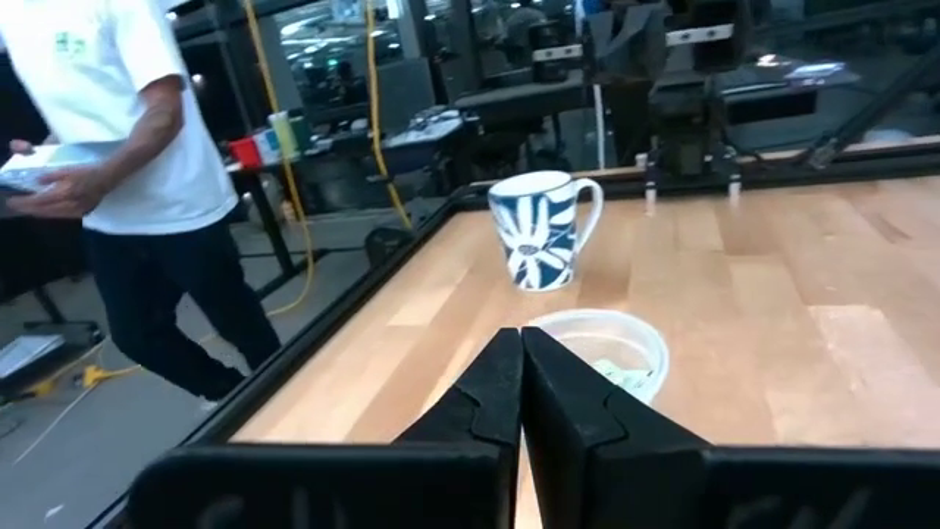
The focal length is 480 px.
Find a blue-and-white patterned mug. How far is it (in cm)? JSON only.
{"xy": [533, 199], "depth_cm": 43.4}
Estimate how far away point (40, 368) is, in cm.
269.7
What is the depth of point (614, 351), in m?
0.334
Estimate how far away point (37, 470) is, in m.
1.882
